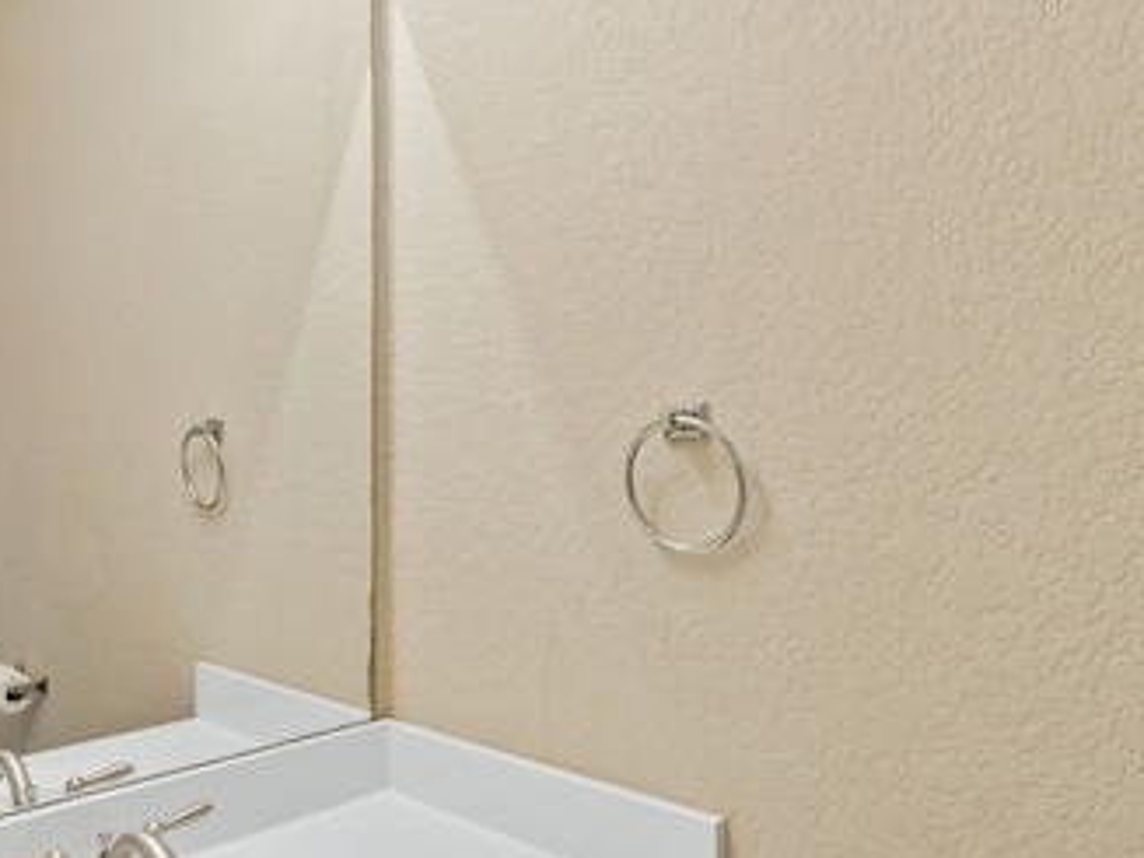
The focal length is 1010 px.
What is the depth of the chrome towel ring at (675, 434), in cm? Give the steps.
Opposite edges: (687, 407), (687, 558)
True size ≈ 15.3 cm
Apparent size = 558 - 407 = 151 px
Distance = focal length * true size / apparent size = 1010 * 15.3 / 151 = 102.3 cm
